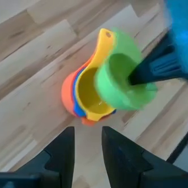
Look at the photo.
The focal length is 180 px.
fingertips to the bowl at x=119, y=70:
5 in
